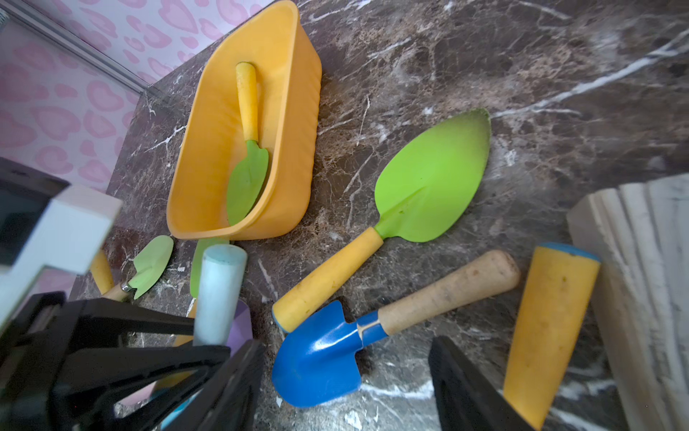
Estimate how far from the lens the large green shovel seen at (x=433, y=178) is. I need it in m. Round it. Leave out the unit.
0.19
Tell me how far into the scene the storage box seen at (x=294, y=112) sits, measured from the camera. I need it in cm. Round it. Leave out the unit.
22
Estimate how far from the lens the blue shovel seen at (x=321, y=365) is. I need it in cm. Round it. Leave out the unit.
19
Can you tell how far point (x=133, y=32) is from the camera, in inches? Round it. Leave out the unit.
21
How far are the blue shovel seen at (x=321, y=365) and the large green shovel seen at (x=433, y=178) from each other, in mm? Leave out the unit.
162
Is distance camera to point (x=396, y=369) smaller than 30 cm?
yes
